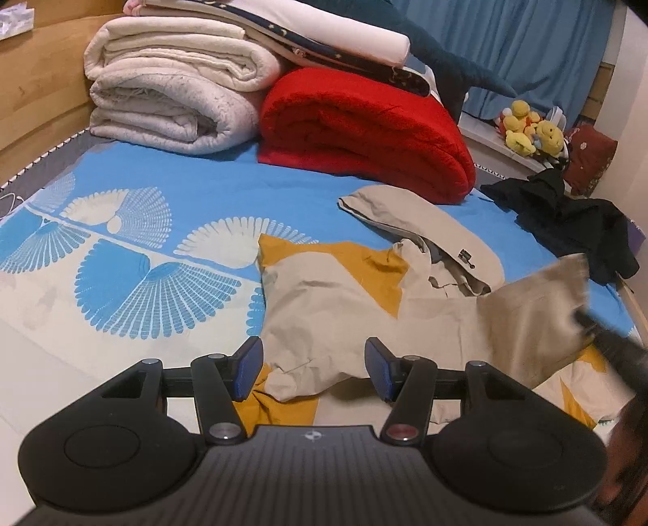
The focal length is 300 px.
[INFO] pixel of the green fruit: green fruit not visible
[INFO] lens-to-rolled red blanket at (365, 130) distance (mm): 619
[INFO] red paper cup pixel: can't see any red paper cup
